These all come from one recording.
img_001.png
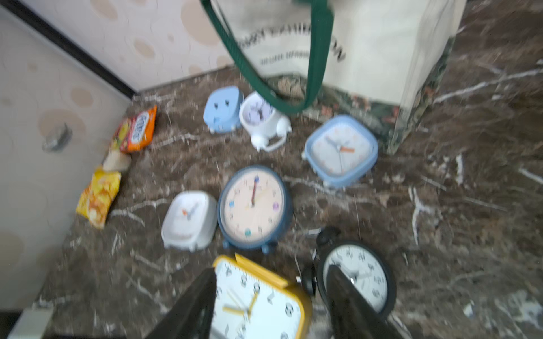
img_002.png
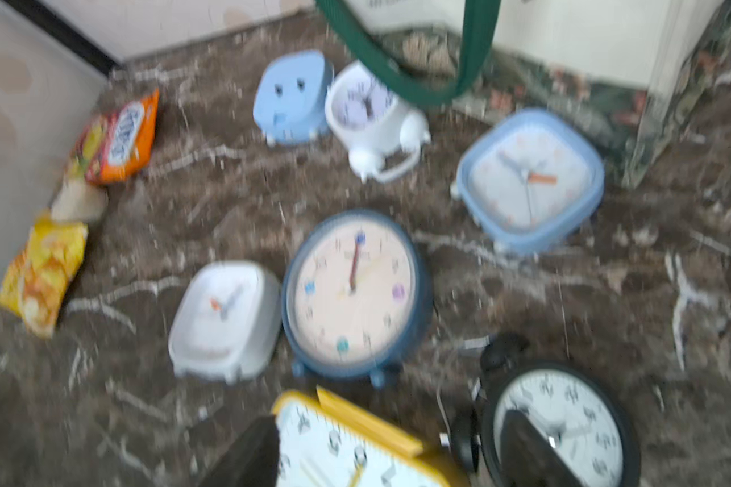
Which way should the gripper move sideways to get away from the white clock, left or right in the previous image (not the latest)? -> right
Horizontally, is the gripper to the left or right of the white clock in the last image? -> right
